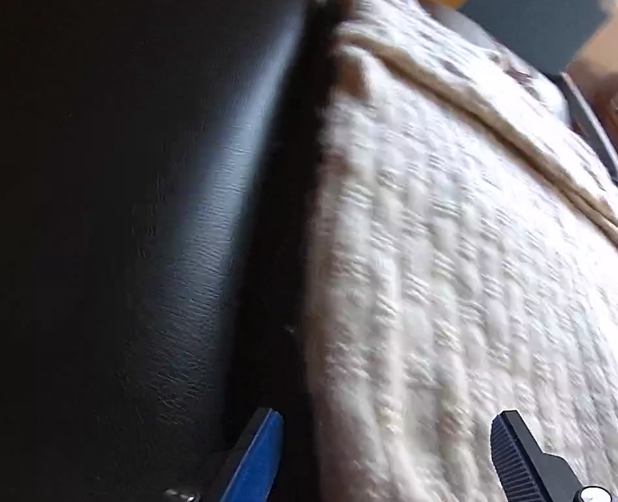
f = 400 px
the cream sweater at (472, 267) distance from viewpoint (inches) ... 7.3
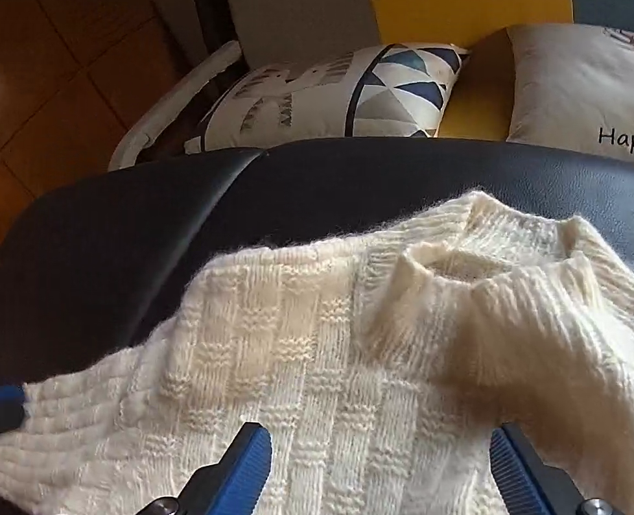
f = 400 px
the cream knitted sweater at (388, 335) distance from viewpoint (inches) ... 6.9
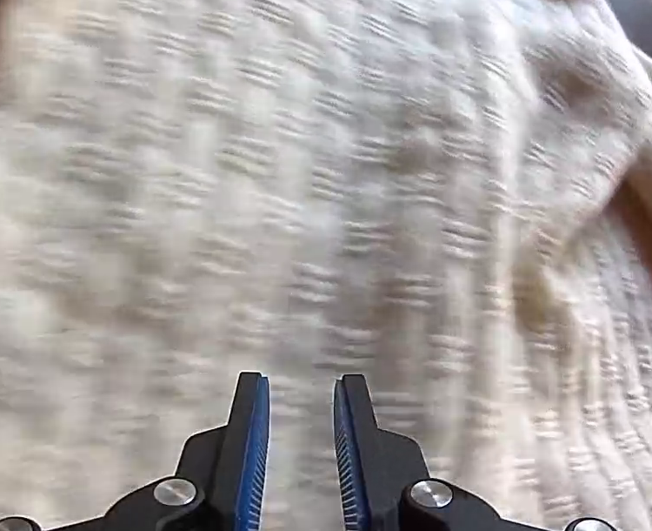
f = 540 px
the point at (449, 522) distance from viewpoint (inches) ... 2.8
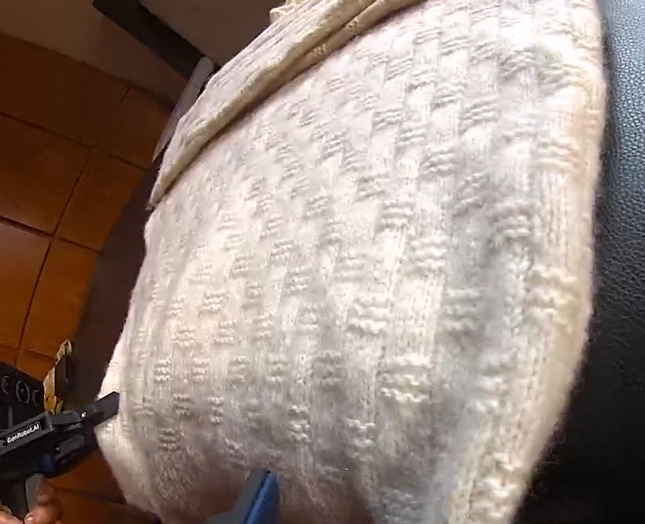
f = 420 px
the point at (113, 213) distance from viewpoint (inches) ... 54.7
